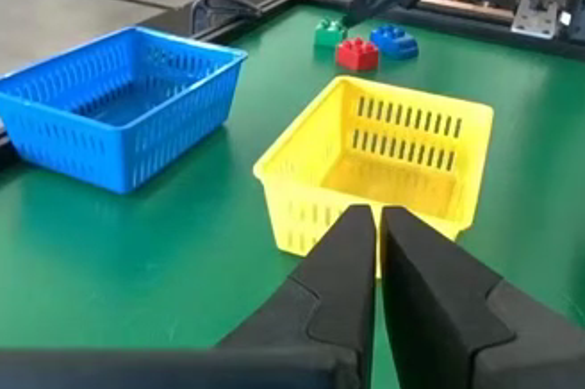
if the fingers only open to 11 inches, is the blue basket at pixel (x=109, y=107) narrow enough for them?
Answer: yes
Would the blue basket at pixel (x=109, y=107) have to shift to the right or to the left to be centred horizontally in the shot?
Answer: right
